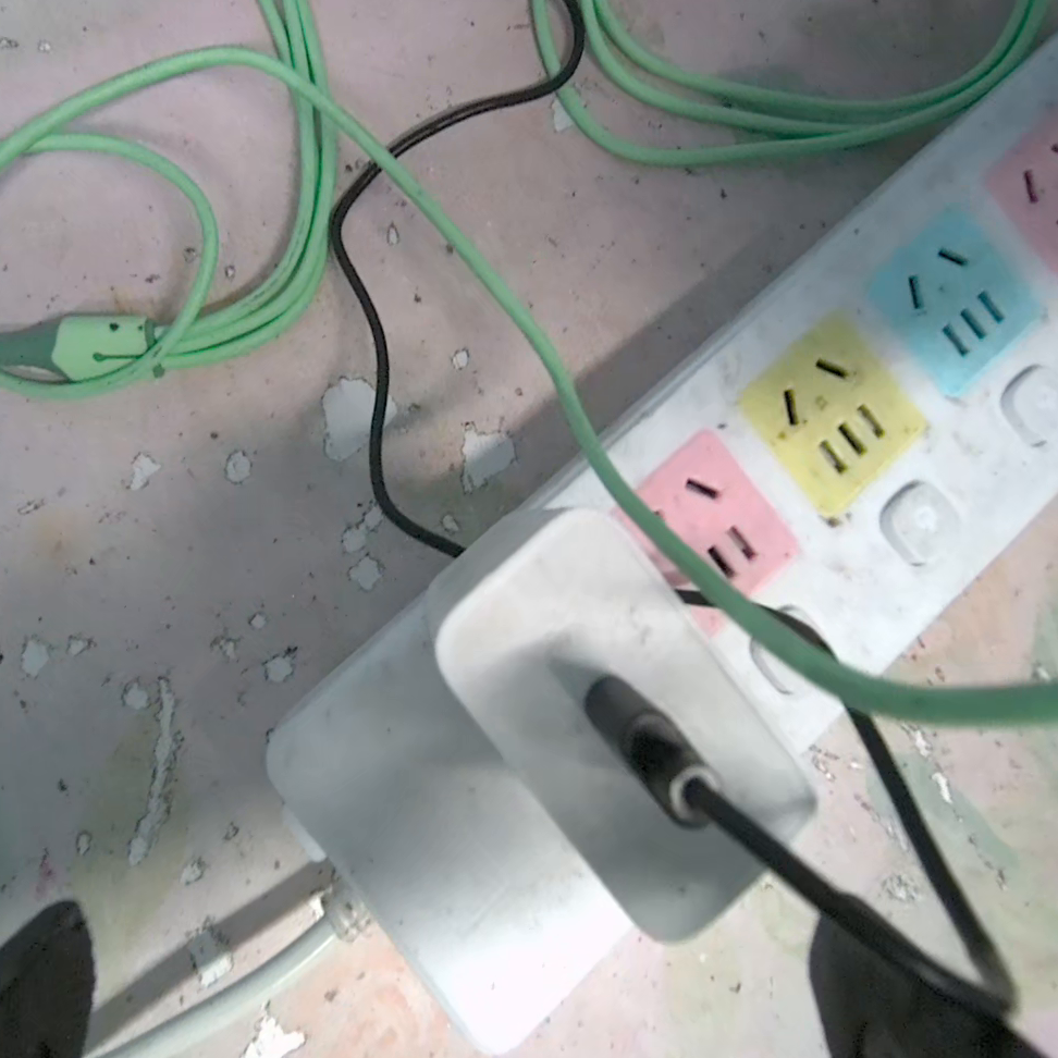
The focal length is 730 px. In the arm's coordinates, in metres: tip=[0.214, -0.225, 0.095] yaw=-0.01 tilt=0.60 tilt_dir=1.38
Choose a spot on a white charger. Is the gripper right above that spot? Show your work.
White charger: pixel (571, 698)
Where the gripper would land: (405, 806)
Error right in the picture: about 0.018 m
Error up in the picture: about 0.027 m
Picture right, in the arm's axes = (cos(yaw), sin(yaw)) = (cos(-0.01), sin(-0.01)) = (1.000, -0.010)
Picture up, in the arm's axes = (-sin(yaw), cos(yaw)) = (0.010, 1.000)
Move = error right * picture right + error up * picture up = 0.018 * (1.000, -0.010) + 0.027 * (0.010, 1.000) = (0.018, 0.027) m
New position = tip + move = (0.214, -0.225) + (0.018, 0.027) = (0.232, -0.198) m
Length of the move = sqrt(0.018^2 + 0.027^2) = 0.032 m
Lined up (within 0.02 m)? 0.032 >= 0.02, so no
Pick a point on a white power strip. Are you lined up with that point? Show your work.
White power strip: pixel (979, 474)
Where the gripper would land: (405, 806)
Error right in the picture: about 0.133 m
Error up in the picture: about 0.065 m
Picture right, in the arm's axes = (cos(yaw), sin(yaw)) = (cos(-0.01), sin(-0.01)) = (1.000, -0.010)
Picture up, in the arm's axes = (-sin(yaw), cos(yaw)) = (0.010, 1.000)
Move = error right * picture right + error up * picture up = 0.133 * (1.000, -0.010) + 0.065 * (0.010, 1.000) = (0.134, 0.064) m
New position = tip + move = (0.214, -0.225) + (0.134, 0.064) = (0.348, -0.161) m
Length of the move = sqrt(0.134^2 + 0.064^2) = 0.148 m
Lined up (within 0.02 m)? 0.148 >= 0.02, so no
